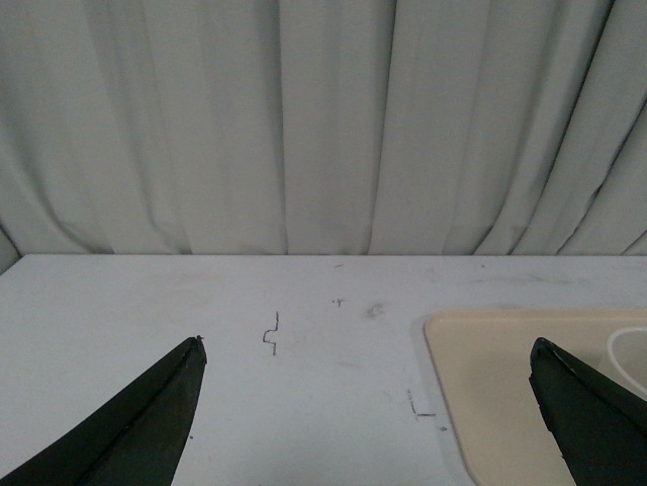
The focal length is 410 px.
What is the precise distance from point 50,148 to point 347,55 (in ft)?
1.25

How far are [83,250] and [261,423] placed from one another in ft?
1.38

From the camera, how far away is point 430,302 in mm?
516

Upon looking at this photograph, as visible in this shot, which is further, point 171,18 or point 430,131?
point 430,131

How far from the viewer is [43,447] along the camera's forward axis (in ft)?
1.12

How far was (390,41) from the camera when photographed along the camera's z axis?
1.373 feet

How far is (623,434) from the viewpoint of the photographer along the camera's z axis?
7.2cm

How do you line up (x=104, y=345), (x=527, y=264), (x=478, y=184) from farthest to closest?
(x=527, y=264), (x=478, y=184), (x=104, y=345)

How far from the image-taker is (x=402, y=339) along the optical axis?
0.46 m

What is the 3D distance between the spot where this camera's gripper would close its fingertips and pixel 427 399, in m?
0.32

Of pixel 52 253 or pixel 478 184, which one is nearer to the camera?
pixel 478 184

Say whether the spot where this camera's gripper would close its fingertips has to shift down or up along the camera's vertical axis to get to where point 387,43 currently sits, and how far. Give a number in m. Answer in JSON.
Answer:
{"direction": "up", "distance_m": 0.236}

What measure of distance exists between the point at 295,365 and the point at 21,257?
1.579ft

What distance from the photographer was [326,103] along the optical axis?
17.69 inches

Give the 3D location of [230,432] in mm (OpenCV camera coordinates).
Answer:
(-81, 162, 353)

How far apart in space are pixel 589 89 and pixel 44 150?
651 millimetres

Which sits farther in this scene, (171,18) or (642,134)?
(642,134)

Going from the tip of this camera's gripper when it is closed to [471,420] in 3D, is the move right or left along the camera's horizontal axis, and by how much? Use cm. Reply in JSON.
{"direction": "right", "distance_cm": 12.5}

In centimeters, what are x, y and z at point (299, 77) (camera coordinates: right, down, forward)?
(-2.5, -18.4, 43.1)

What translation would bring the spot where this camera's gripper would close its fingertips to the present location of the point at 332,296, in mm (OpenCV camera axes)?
(3, 40, 423)

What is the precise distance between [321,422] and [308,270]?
0.25 meters

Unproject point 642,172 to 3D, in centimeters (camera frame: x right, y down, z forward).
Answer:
(40.2, -9.6, 50.4)

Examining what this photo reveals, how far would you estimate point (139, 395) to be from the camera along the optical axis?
0.08 metres

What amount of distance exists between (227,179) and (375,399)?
0.31 meters

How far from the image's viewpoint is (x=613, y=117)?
46.4 centimetres

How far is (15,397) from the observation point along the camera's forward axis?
38.7 cm

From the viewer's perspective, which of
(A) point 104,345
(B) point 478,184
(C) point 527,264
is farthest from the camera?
(C) point 527,264
